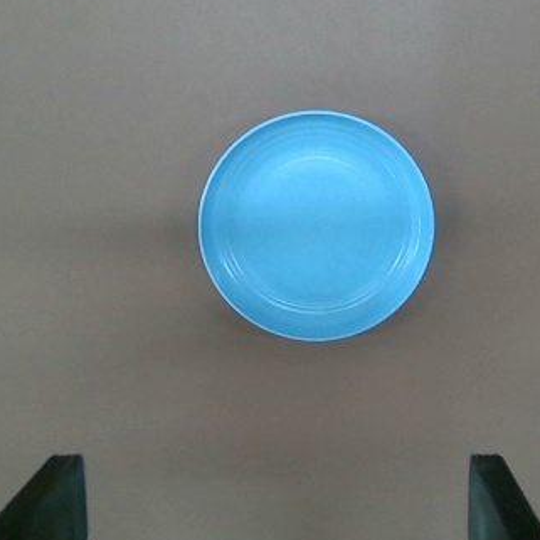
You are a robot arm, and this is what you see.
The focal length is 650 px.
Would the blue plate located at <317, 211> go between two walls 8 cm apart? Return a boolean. False
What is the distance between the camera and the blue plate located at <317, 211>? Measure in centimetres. 56.3
